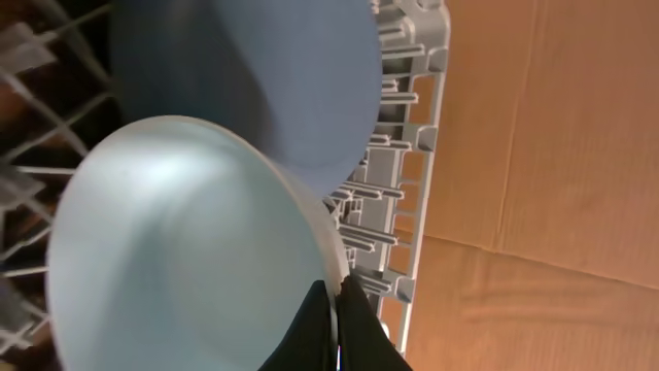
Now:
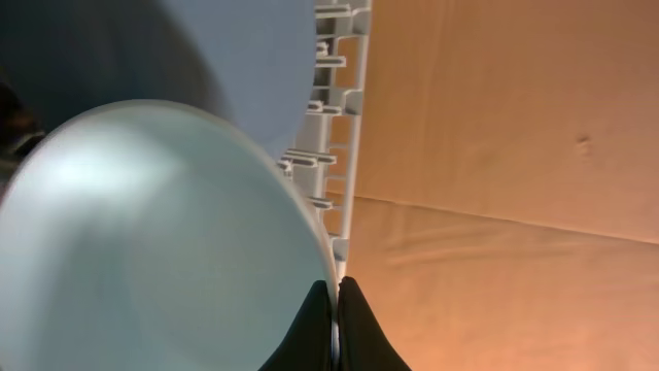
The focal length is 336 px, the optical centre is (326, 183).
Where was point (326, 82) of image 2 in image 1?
[402, 119]
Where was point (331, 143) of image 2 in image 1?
[402, 179]
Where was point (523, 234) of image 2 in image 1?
[641, 301]
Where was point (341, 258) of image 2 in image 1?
[407, 299]
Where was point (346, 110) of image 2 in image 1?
[419, 146]
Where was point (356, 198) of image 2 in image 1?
[428, 237]
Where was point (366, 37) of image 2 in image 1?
[442, 74]
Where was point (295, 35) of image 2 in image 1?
[356, 72]
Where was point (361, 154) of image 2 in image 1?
[437, 192]
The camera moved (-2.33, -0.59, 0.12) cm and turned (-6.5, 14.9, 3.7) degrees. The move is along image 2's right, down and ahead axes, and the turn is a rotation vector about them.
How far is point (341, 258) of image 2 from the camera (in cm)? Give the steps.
Same point in image 1: (407, 299)
Lens distortion: small
Without the rotation = (407, 299) rotated by (6.5, -14.9, -3.7) degrees = (323, 253)
Parallax in x = 323 - 341 = -18 px
Pixels from centre = 323 - 326 = -3 px
Depth = (focal length * move right - pixels from centre * move ahead) / parallax = (336 * (-2.33) - (-3) * 0.12) / (-18) = (-782.88 - (-0.36)) / (-18) = -782.52 / (-18) = 43.5 cm
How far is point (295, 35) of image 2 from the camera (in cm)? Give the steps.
Same point in image 1: (356, 72)
Lens distortion: small
Without the rotation = (356, 72) rotated by (6.5, -14.9, -3.7) degrees = (258, 27)
Parallax in x = 258 - 295 = -37 px
Pixels from centre = 258 - 326 = -68 px
Depth = (focal length * move right - pixels from centre * move ahead) / parallax = (336 * (-2.33) - (-68) * 0.12) / (-37) = (-782.88 - (-8.16)) / (-37) = -774.72 / (-37) = 20.9 cm
